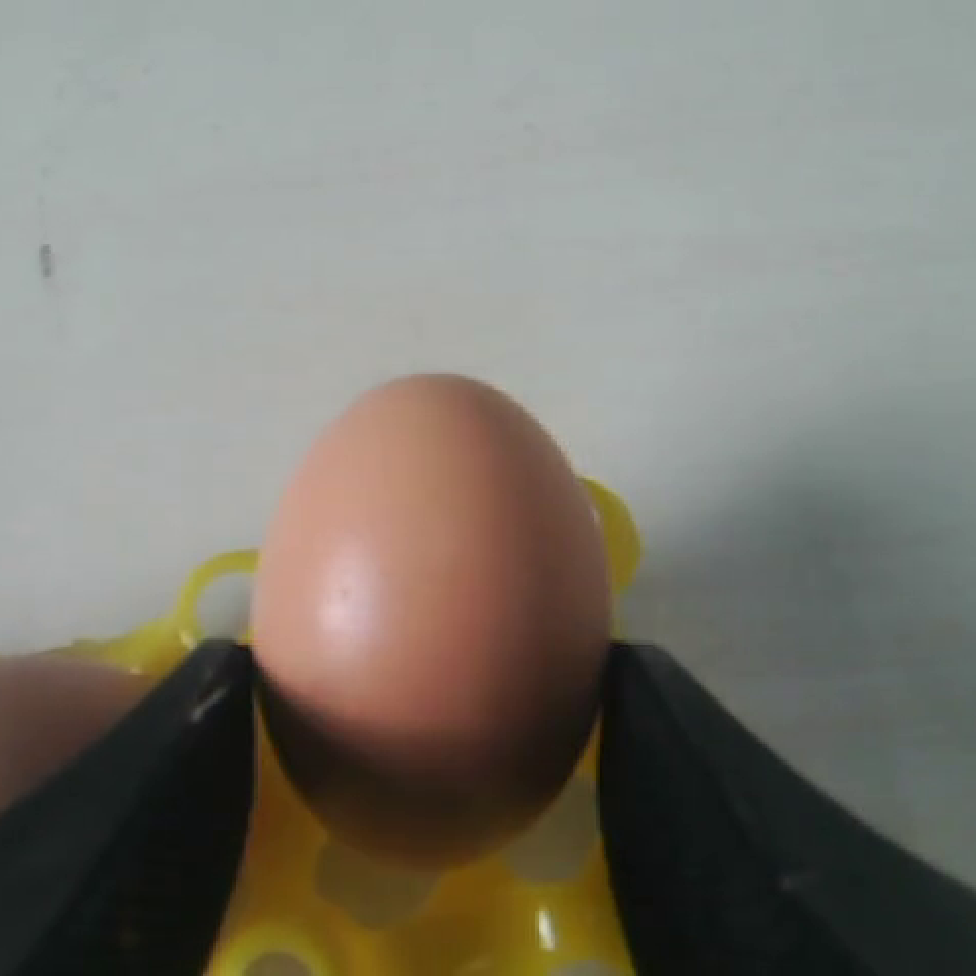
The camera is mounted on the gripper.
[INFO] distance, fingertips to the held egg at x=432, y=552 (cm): 2.8
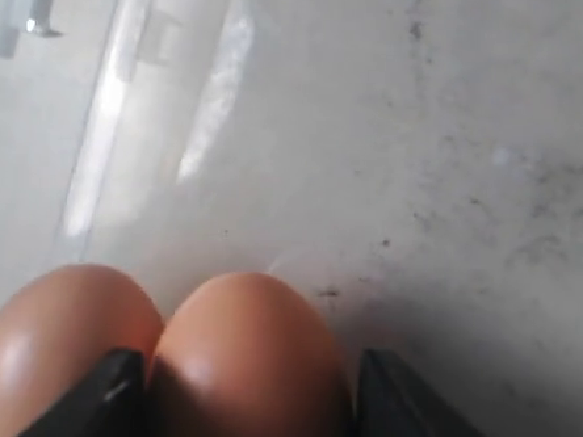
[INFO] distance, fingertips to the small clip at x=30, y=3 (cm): 13.0
